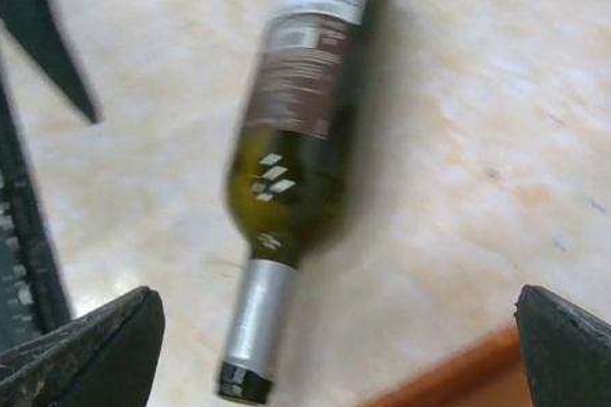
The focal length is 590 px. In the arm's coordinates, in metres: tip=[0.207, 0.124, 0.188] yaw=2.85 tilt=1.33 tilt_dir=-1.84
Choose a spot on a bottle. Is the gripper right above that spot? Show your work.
Bottle: at (302, 122)
Spot straight below the gripper: (371, 395)
Error right in the picture ≈ -0.032 m
Error up in the picture ≈ 0.134 m
Picture right, in the arm's axes = (cos(yaw), sin(yaw)) = (cos(2.85), sin(2.85)) = (-0.958, 0.287)
Picture up, in the arm's axes = (-sin(yaw), cos(yaw)) = (-0.287, -0.958)
Move = error right × picture right + error up × picture up = -0.032 × (-0.958, 0.287) + 0.134 × (-0.287, -0.958) = (-0.008, -0.138) m
Target = tip + move = (0.207, 0.124) + (-0.008, -0.138) = (0.199, -0.014) m
Distance to move = √((-0.008)² + (-0.138)²) = 0.138 m
Lined up (within 0.02 m)? 0.138 ≥ 0.02, so no
